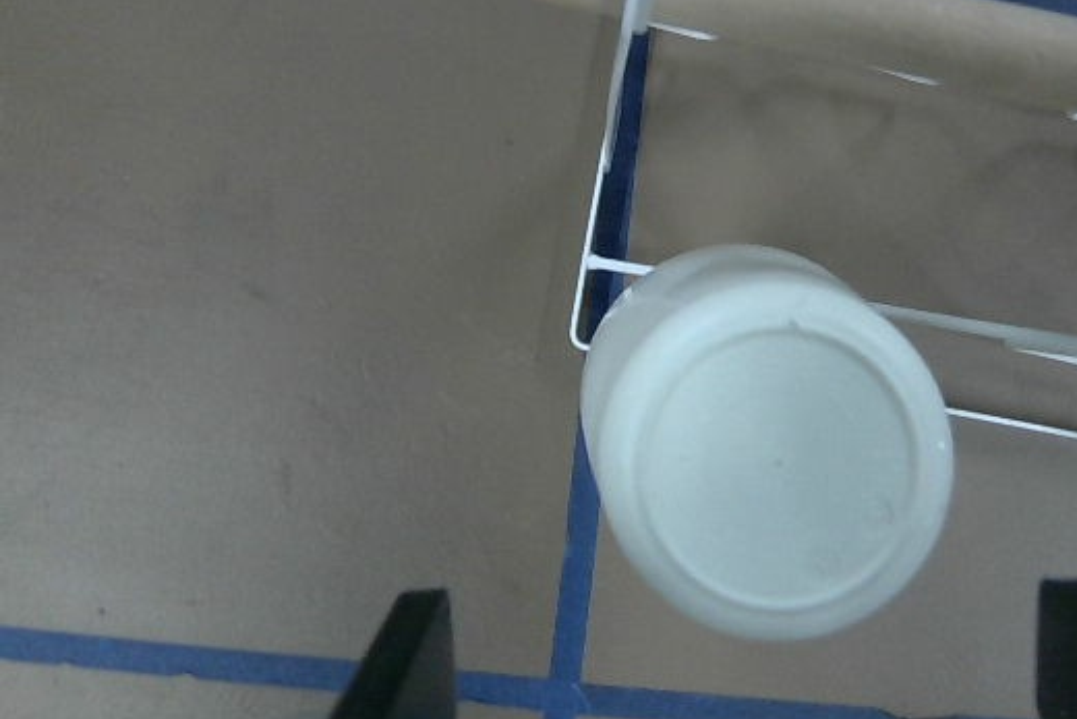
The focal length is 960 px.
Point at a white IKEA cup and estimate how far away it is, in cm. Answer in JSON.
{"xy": [771, 440], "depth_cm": 15.1}
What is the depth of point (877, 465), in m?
0.15
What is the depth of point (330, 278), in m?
0.30
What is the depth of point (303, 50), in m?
0.30
